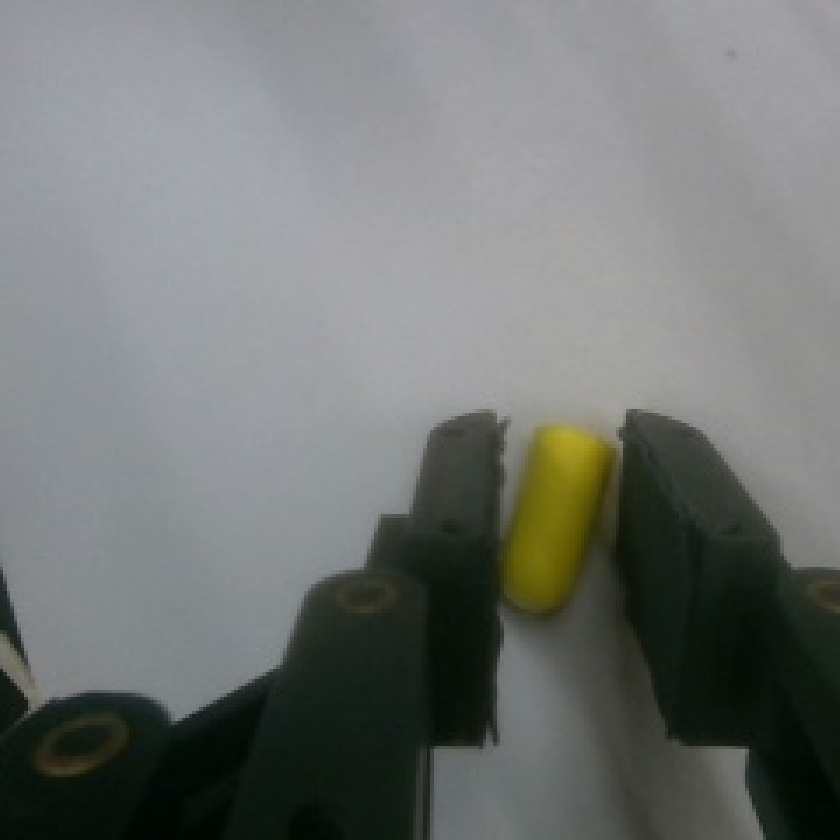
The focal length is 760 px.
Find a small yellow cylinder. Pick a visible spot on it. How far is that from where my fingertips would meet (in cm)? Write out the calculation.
Where the fingertips would meet: pixel (552, 464), depth ≈ 11.2 cm
Small yellow cylinder: pixel (558, 516), depth ≈ 10.0 cm
Ahead = object depth − fingertip depth = 10.0 − 11.2 = -1.2 cm
Right of the fingertips ≈ 0.0 cm
Down from the fingertips ≈ 0.6 cm
Distance = √(ahead² + right² + down²) = √((-1.2)² + 0.0² + 0.6²) = 1.3 cm
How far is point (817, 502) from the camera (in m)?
0.113
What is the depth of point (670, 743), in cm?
10.6
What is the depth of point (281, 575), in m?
0.116
